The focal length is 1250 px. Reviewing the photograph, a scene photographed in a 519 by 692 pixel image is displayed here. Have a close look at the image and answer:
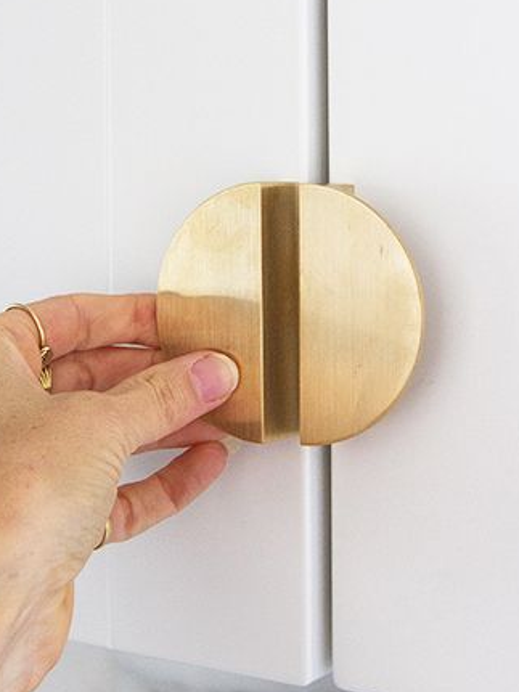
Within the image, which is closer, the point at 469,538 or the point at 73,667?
the point at 469,538

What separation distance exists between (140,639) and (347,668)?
10cm

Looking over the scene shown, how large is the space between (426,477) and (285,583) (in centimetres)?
8

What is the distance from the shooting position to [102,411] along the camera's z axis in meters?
0.52

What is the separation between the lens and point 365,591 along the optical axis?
551 millimetres

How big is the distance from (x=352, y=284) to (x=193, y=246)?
0.07 metres

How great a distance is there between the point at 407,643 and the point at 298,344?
5.3 inches

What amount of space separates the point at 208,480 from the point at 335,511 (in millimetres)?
59

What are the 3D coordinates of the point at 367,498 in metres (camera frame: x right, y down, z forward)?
(0.05, 0.06, 0.54)

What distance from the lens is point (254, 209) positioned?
0.52 metres

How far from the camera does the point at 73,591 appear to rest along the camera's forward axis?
607 millimetres

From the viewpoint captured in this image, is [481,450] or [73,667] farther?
[73,667]

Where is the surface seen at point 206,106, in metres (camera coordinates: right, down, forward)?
(-0.02, -0.11, 0.56)

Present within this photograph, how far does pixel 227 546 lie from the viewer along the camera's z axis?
1.89 ft

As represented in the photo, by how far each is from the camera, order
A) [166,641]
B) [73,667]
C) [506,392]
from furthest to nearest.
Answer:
[73,667] > [166,641] > [506,392]

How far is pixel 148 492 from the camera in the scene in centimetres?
57

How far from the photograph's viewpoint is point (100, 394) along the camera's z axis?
1.77 ft

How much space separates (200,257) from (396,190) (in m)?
0.09

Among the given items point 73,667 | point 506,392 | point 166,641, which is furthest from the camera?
point 73,667

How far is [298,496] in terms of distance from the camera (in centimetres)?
56

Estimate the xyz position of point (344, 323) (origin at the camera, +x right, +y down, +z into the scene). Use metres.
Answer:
(0.03, -0.01, 0.51)

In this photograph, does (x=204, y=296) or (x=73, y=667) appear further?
(x=73, y=667)

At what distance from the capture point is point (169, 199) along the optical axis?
22.5 inches
